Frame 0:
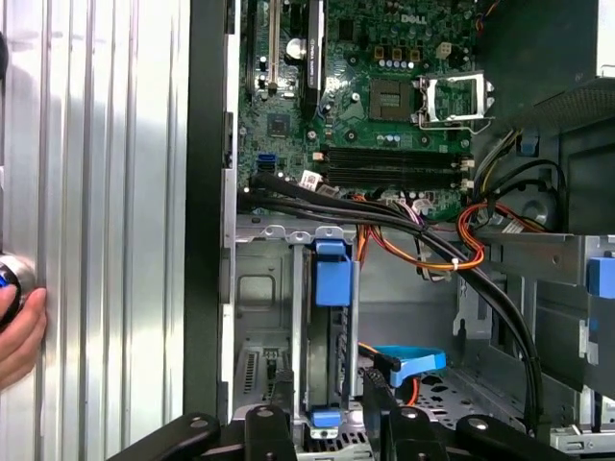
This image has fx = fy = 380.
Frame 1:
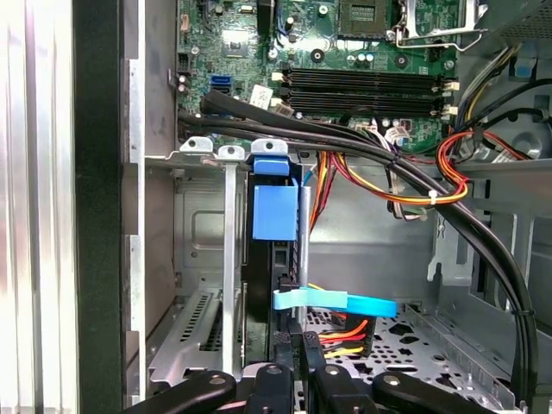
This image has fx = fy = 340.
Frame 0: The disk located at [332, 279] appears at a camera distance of 23 cm.
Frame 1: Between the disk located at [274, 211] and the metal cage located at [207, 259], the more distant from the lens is the metal cage.
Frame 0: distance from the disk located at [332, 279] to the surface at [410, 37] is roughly 28 cm
